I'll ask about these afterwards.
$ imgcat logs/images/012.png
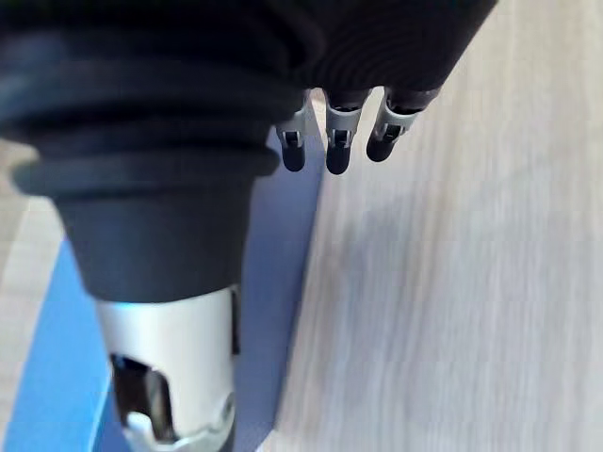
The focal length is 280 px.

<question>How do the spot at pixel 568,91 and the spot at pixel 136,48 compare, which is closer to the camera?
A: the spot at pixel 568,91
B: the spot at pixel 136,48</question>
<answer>B</answer>
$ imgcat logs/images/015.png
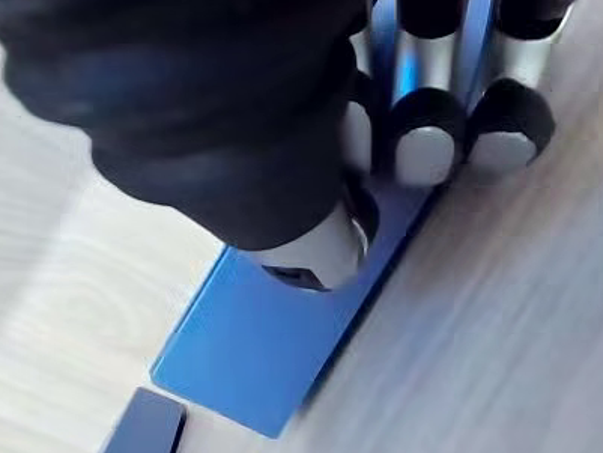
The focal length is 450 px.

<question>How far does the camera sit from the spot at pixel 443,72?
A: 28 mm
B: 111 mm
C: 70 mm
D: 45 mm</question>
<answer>B</answer>
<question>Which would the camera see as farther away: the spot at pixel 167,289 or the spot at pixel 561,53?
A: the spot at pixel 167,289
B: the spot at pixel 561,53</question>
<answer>A</answer>
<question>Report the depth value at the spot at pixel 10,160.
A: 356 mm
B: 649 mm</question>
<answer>A</answer>
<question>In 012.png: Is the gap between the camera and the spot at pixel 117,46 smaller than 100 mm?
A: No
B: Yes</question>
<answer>B</answer>
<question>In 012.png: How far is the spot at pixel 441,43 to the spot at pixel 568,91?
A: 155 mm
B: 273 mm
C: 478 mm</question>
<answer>B</answer>
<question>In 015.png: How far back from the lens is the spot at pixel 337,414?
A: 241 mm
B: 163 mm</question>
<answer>B</answer>
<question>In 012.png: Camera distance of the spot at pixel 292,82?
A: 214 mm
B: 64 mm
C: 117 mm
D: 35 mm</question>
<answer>B</answer>
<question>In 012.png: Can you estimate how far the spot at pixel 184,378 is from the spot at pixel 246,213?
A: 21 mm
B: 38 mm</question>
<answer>B</answer>
